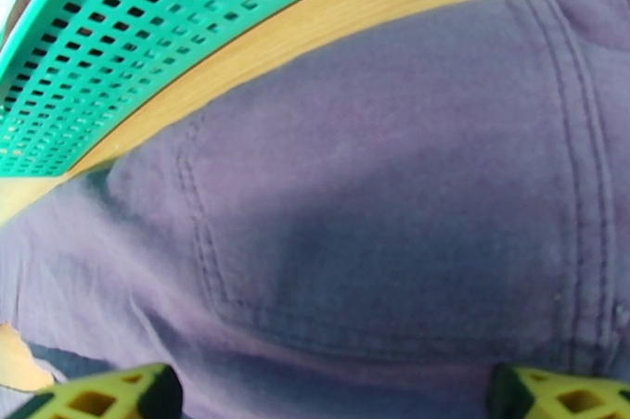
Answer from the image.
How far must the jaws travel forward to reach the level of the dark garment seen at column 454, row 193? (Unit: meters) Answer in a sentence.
The gripper's remaining advance to be level with the dark garment seen at column 454, row 193 is 0.043 meters.
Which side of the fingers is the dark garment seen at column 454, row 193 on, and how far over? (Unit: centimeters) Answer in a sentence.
For the fingers to line up with the dark garment seen at column 454, row 193, the hand should shift 3.3 centimeters to the right.
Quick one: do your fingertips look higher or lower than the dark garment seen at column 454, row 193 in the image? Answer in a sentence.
In the image, the fingertips appear lower than the dark garment seen at column 454, row 193.
